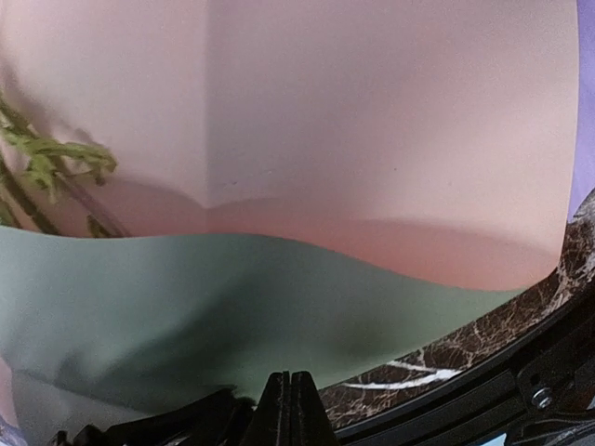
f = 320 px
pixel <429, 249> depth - 110 millimeters
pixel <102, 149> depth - 110 millimeters
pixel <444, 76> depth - 88 millimeters
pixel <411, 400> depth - 138 millimeters
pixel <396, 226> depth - 108 millimeters
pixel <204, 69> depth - 96 millimeters
